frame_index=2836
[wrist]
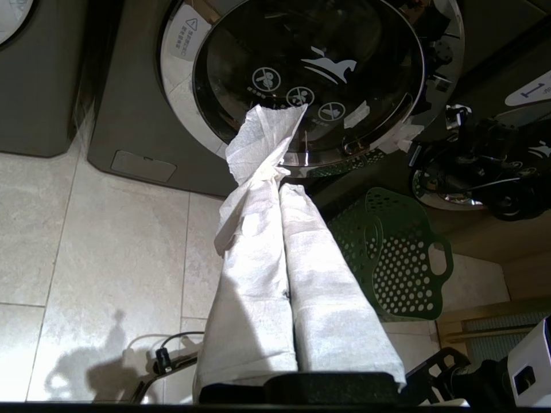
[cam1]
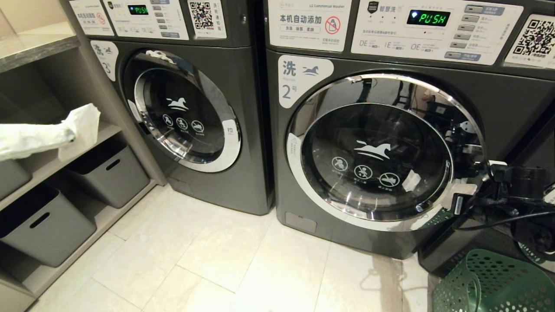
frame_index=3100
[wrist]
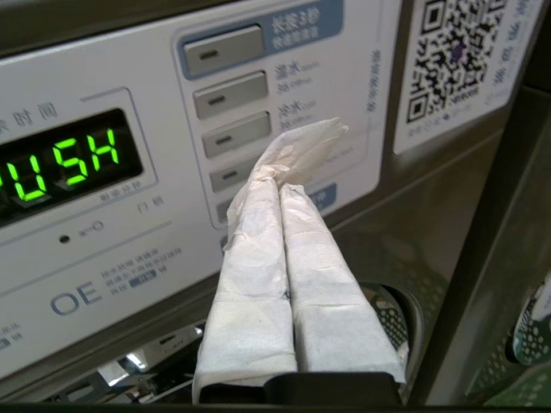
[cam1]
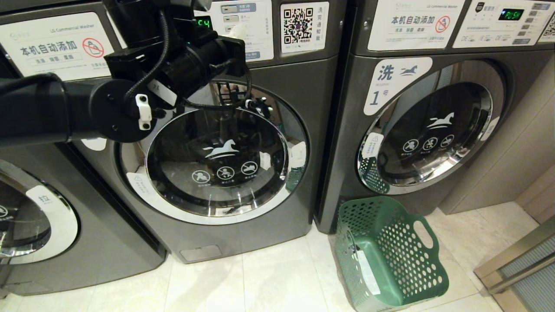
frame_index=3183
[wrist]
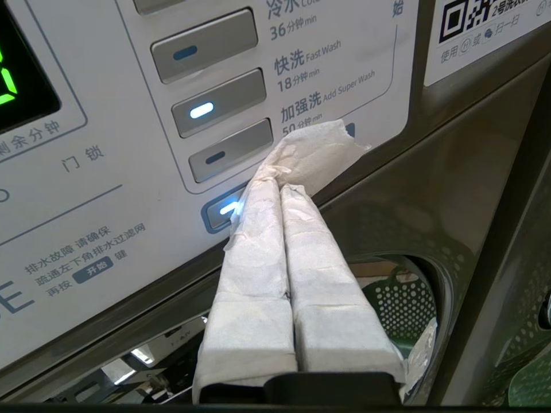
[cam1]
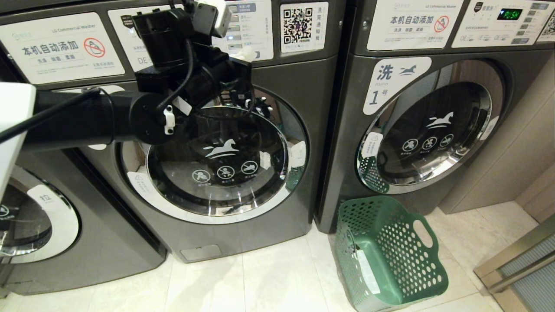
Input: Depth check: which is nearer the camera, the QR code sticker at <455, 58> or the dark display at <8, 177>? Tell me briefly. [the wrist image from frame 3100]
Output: Closer: the dark display
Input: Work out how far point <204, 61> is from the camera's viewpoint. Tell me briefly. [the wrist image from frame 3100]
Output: Roughly 4.4 inches from the viewpoint.
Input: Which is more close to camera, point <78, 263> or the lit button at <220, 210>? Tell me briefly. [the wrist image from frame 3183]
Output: Going with point <78, 263>.
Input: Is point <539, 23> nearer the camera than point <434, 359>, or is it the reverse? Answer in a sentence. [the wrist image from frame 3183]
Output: That's point <539, 23>.
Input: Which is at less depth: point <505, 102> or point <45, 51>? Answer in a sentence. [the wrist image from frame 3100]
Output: Point <45, 51> is in front.
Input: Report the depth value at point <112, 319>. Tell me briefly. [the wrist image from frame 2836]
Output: Roughly 37.4 inches.
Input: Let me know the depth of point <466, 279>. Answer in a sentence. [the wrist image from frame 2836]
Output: It's 69.4 inches away.
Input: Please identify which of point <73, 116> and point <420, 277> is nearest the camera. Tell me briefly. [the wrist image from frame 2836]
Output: Point <73, 116>, I think.
